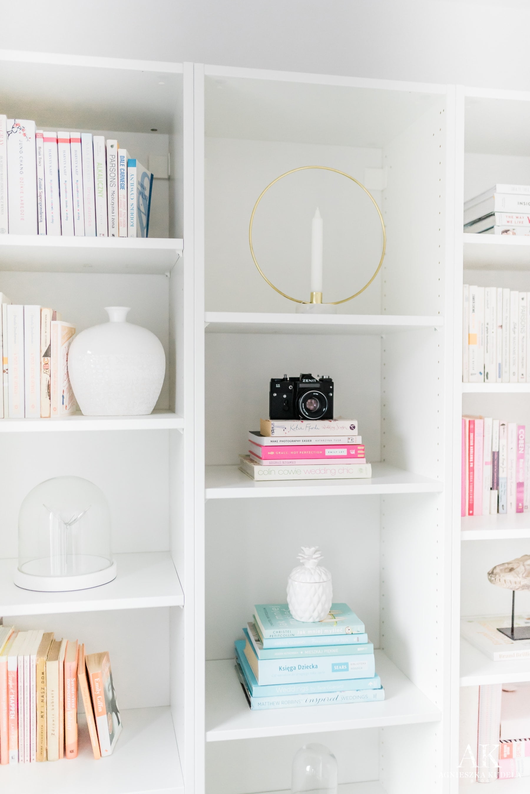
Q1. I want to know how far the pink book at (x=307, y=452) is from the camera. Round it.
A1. Approximately 2.0 m

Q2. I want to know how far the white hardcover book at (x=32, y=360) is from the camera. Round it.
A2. Approximately 1.9 m

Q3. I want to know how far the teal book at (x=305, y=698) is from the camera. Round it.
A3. Approximately 1.9 m

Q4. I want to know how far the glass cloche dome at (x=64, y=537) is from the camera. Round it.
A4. Approximately 2.0 m

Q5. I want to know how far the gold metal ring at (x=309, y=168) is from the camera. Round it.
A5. Approximately 2.2 m

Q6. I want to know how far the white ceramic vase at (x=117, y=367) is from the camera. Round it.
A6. Approximately 1.9 m

